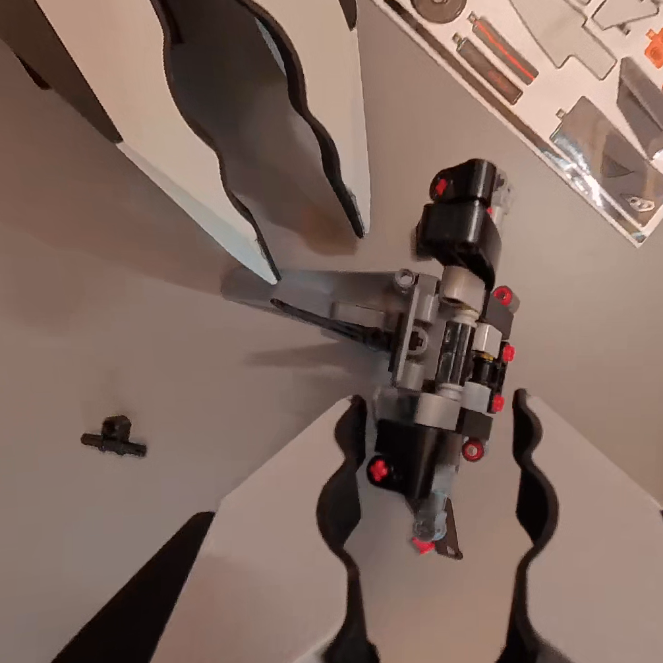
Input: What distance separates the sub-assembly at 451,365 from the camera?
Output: 13.1 centimeters, roughly.
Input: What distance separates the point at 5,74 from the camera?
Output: 25.8 centimeters, roughly.
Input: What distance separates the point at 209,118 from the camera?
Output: 25.0 centimeters, roughly.
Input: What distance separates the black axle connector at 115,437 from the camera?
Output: 23.1 centimeters, roughly.
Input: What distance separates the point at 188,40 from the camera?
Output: 25.5 centimeters, roughly.
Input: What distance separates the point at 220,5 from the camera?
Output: 25.5 centimeters, roughly.
